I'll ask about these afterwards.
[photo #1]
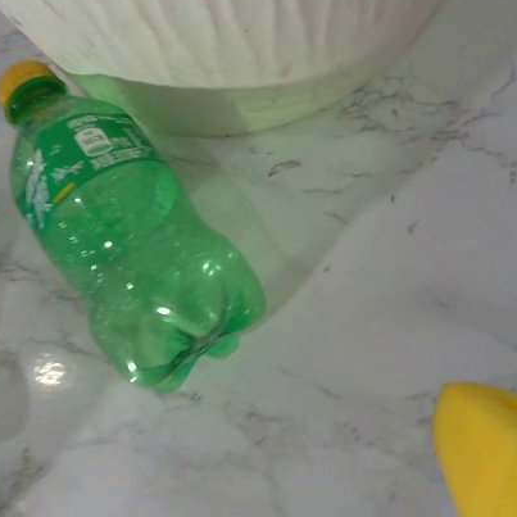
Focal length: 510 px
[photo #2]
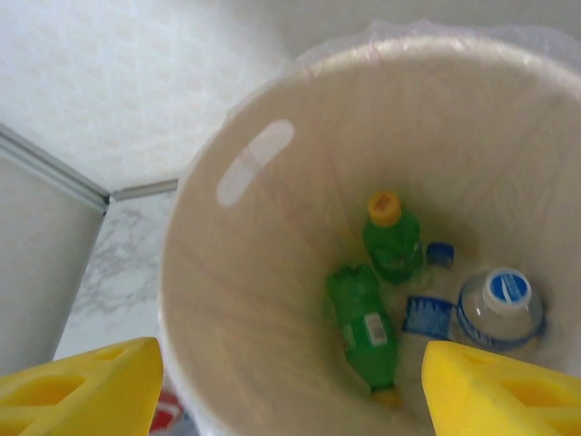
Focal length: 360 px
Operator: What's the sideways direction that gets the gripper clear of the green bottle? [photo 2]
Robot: left
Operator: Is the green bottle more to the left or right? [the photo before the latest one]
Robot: left
